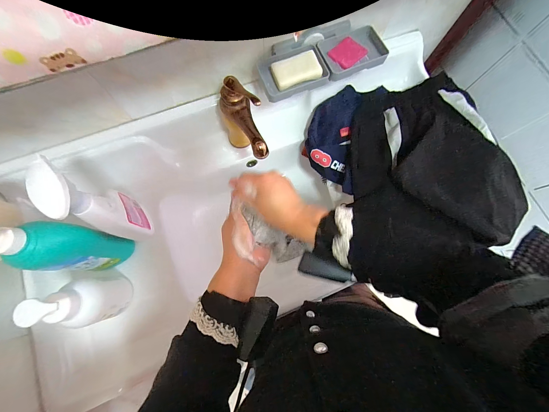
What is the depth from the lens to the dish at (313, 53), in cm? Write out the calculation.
Edge pixels: (260, 77), (379, 35)
Physical size across the view ≈ 25.5 cm
Apparent size = sqrt((379 - 260)^2 + (77 - 35)^2) = 126 px
Focal length ≈ 240 px
Depth = focal length * physical size / apparent size = 240 * 25.5 / 126 = 48.6 cm
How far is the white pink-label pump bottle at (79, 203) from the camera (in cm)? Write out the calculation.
Edge pixels: (24, 176), (152, 235)
Physical size across the view ≈ 24.2 cm
Apparent size = sqrt((152 - 24)^2 + (235 - 176)^2) = 141 px
Depth = focal length * physical size / apparent size = 240 * 24.2 / 141 = 41.2 cm
